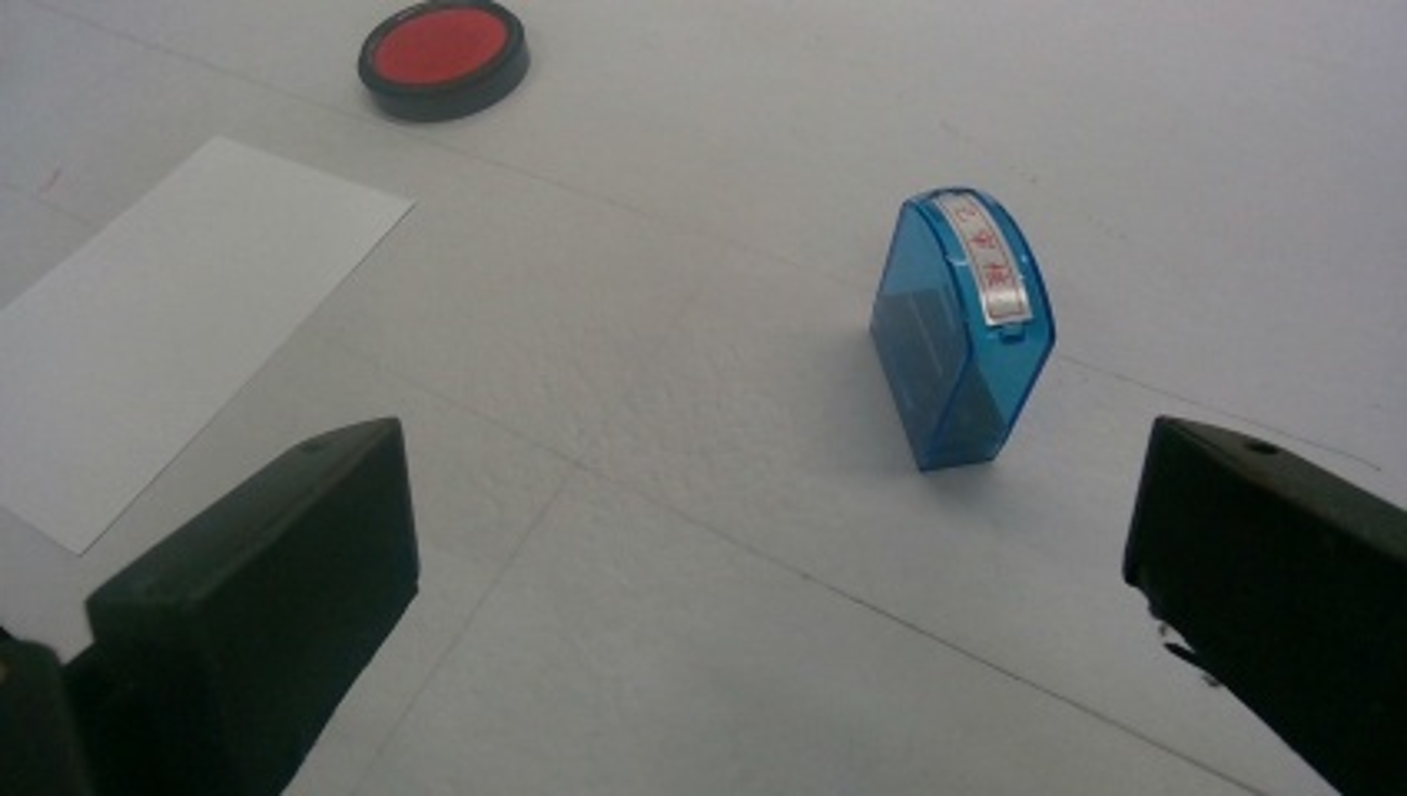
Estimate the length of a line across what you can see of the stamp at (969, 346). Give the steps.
Physical size ≈ 6.6 cm
Opposite edges: (919, 194), (1003, 446)
Apparent size = √((1003 - 919)² + (446 - 194)²) = 266 px
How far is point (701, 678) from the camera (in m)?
0.168
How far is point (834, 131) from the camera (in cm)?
26.5
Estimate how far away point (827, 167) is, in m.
0.255
